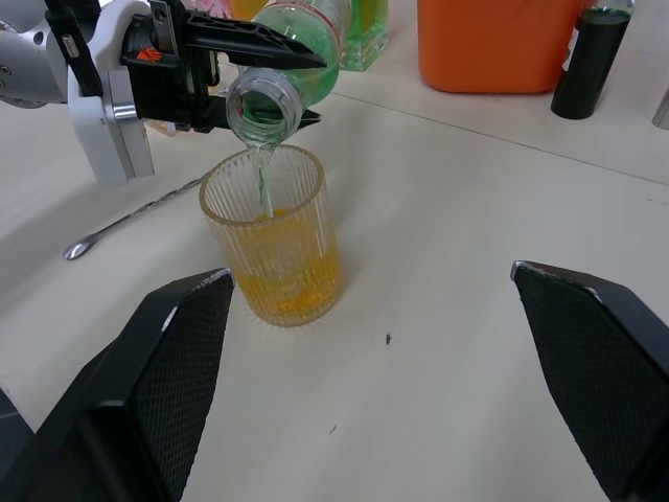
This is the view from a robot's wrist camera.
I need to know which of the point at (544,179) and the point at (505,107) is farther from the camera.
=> point at (505,107)
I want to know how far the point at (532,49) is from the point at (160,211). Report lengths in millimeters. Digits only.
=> 366
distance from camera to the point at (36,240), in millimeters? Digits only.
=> 351
